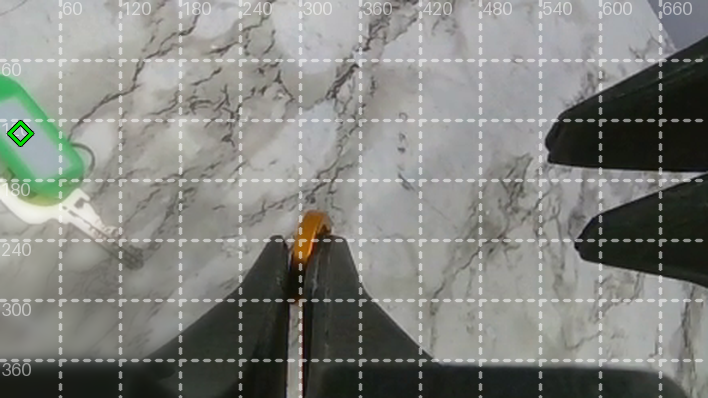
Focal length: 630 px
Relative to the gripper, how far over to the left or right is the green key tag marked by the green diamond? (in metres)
Roughly 0.093 meters left.

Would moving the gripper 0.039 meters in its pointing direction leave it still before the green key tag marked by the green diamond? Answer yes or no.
Yes

